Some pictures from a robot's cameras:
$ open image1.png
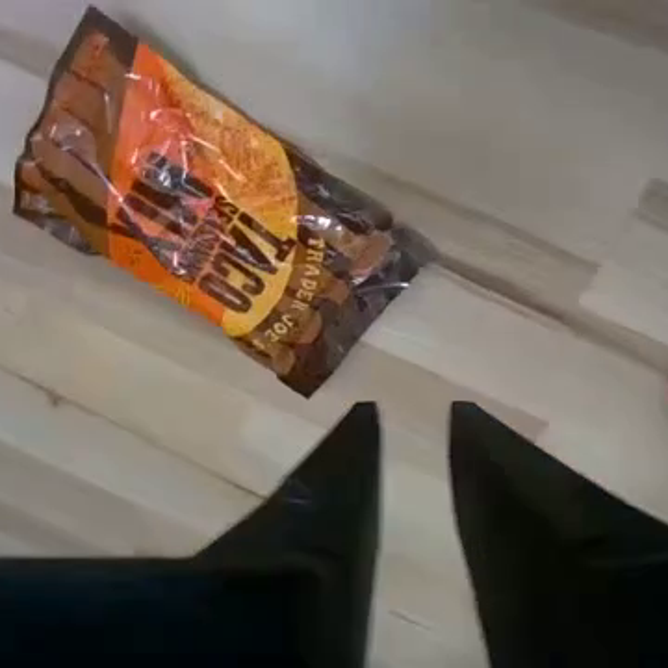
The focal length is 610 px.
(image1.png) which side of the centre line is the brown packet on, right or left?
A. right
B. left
B
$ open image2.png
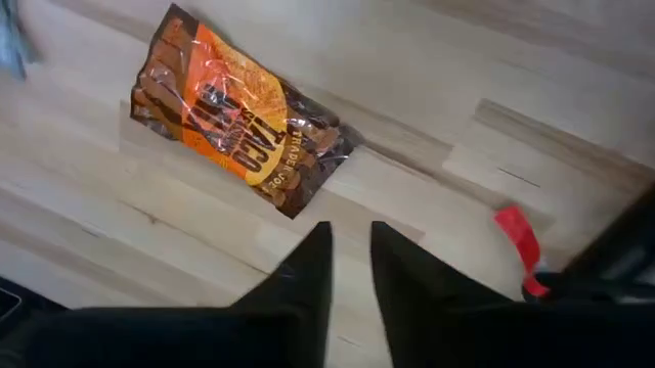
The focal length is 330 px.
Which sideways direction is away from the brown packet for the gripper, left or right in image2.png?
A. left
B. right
B
